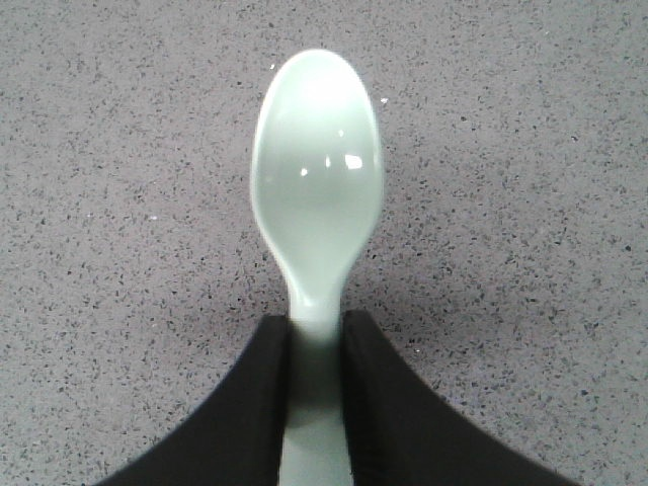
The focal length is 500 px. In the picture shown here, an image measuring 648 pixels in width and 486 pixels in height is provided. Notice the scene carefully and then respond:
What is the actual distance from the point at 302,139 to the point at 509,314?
191mm

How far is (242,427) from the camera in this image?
7.3cm

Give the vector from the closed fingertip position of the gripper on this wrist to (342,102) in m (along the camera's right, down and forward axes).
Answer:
(0.008, -0.062, 0.015)

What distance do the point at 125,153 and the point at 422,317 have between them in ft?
0.67

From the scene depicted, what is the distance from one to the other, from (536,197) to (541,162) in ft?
0.07

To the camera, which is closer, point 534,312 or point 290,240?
point 290,240

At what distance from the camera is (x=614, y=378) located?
0.26 metres

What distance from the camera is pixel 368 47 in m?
0.32

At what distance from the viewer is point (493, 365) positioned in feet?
0.88

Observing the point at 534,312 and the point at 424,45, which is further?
the point at 424,45

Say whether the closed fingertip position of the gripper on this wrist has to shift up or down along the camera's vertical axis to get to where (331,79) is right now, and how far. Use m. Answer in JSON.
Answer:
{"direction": "up", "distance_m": 0.069}

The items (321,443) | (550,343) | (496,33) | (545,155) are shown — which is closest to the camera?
(321,443)

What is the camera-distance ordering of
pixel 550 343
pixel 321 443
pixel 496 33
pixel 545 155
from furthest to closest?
pixel 496 33
pixel 545 155
pixel 550 343
pixel 321 443

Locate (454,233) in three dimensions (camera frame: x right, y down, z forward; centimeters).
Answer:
(8.0, 0.7, 28.6)

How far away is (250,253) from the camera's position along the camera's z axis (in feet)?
0.96

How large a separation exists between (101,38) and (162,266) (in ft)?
0.54

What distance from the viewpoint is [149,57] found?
331 millimetres

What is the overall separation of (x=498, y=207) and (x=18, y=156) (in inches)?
11.64

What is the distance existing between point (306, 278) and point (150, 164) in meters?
0.22

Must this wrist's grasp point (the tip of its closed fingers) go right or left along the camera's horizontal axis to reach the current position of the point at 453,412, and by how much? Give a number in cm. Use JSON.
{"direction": "right", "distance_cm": 2.1}

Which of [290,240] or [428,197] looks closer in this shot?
[290,240]

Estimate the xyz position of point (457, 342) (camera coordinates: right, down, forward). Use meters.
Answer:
(0.077, 0.065, 0.271)

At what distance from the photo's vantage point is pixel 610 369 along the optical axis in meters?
0.26

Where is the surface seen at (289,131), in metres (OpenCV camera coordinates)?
(-0.006, -0.024, 0.134)

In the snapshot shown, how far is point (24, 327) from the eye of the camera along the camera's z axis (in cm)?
29.2

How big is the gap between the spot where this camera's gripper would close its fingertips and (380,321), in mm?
162

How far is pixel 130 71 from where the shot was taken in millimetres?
329
